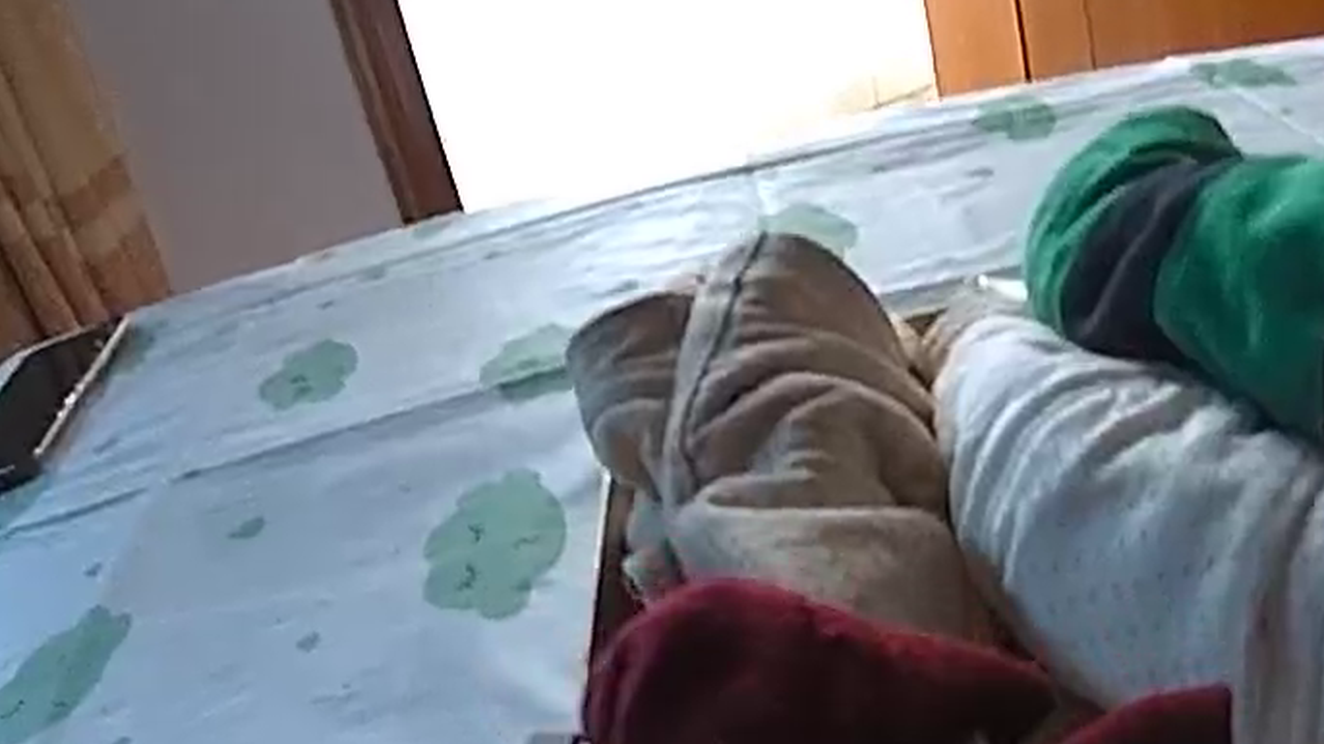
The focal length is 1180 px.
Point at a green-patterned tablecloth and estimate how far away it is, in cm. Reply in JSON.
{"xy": [172, 617], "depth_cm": 27.5}
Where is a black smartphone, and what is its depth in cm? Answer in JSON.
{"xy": [22, 418], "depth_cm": 41.6}
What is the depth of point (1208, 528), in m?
0.149
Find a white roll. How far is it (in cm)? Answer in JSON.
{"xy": [1139, 538], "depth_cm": 15.6}
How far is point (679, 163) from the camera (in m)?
0.504
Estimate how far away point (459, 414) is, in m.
0.337
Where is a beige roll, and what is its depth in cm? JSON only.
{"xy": [772, 441], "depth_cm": 19.0}
